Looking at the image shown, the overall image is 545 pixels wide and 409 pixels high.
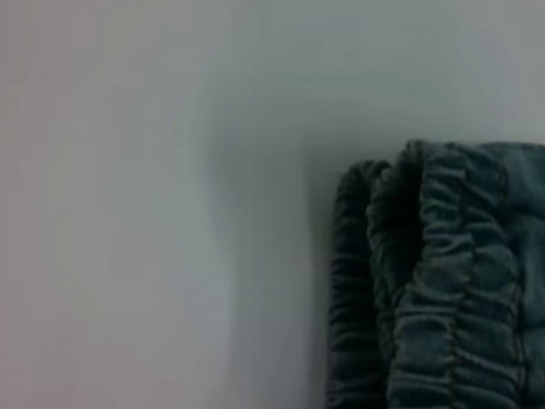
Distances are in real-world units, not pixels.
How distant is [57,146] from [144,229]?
0.036m

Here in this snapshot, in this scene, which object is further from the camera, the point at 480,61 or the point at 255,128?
the point at 480,61

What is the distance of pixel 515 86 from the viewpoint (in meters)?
0.329

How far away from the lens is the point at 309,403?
0.723ft

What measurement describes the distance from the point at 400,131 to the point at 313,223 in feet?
0.208

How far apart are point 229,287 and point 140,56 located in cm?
8.4

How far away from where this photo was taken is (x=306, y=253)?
240 mm

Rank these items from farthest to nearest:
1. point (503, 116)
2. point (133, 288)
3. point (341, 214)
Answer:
point (503, 116) → point (341, 214) → point (133, 288)

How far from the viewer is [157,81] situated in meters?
0.239

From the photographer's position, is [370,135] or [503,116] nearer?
[370,135]

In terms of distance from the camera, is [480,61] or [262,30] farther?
[480,61]

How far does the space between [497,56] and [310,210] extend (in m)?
0.145

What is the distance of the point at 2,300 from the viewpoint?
190 millimetres

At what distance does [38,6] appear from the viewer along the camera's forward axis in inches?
9.05

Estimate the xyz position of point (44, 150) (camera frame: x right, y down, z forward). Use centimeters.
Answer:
(-6.7, -1.6, 21.2)

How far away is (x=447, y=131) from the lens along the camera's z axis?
29.6cm

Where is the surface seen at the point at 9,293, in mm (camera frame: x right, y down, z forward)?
(-70, 24, 192)

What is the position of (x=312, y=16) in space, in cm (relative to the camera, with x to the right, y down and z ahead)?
(1.6, -7.6, 28.5)

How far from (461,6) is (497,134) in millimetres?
69

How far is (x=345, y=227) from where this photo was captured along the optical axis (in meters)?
0.241

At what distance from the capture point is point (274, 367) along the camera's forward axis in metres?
0.219

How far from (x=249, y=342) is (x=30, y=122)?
9.3cm

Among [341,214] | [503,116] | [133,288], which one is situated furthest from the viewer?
[503,116]
